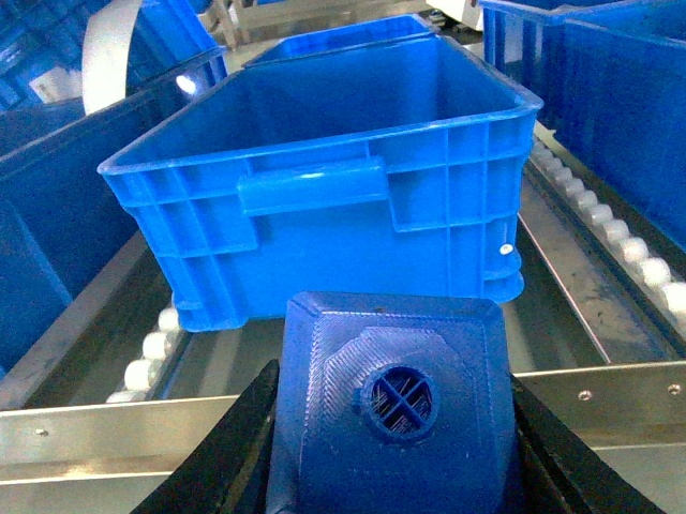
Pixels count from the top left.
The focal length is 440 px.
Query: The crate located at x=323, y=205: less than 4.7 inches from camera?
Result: No
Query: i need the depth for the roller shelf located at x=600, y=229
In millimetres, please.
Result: 468 millimetres
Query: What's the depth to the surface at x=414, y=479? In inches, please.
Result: 2.6 inches
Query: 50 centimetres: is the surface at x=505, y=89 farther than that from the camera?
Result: No
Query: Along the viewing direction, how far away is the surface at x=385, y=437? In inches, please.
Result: 2.6 inches
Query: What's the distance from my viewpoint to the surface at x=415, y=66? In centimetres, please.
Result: 63.9 centimetres
